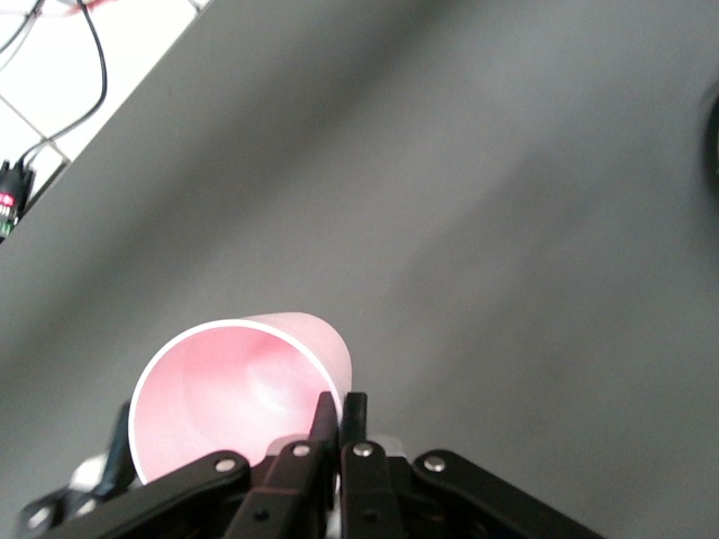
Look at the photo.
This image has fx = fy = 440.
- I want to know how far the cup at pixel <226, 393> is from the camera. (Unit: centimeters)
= 20.4
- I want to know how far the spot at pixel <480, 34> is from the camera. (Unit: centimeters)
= 47.4
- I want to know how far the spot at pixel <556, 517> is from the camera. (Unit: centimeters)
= 9.2
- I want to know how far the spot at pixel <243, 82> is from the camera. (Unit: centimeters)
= 49.1
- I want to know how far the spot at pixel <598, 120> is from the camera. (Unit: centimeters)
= 47.8
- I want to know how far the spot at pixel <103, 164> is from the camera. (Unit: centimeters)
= 50.6
